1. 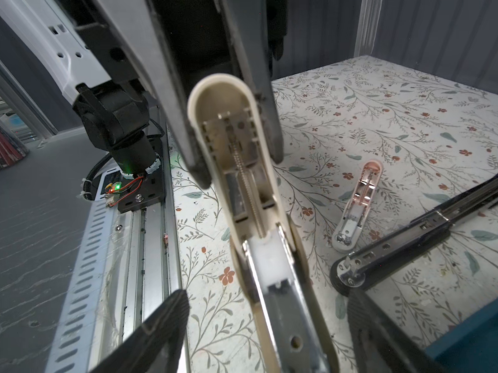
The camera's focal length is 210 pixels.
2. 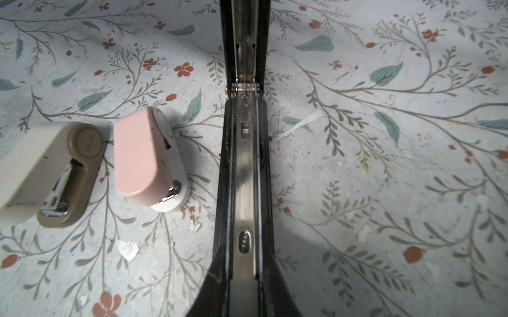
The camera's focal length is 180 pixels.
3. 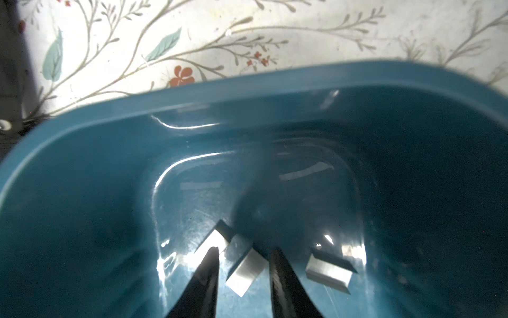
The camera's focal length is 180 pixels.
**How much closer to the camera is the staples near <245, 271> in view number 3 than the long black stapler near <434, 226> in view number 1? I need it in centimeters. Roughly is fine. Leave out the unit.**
12

